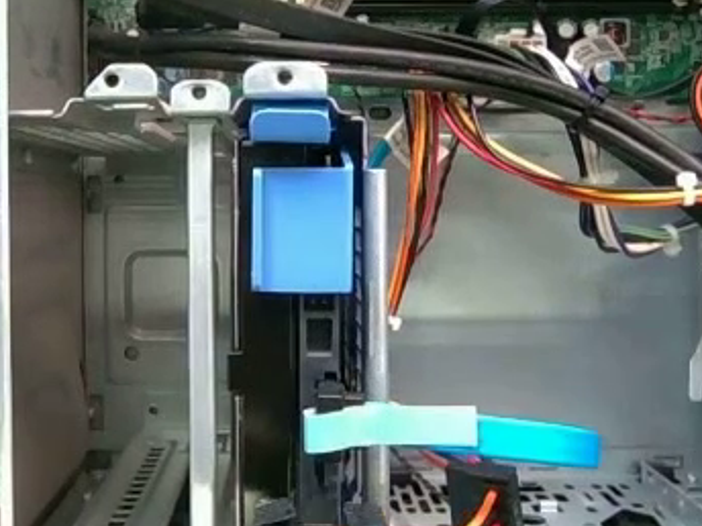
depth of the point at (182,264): 12.5 inches.
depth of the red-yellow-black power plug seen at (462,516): 7.3 inches.
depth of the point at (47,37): 9.9 inches.
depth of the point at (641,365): 13.4 inches.
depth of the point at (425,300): 13.0 inches.
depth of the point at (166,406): 12.6 inches.
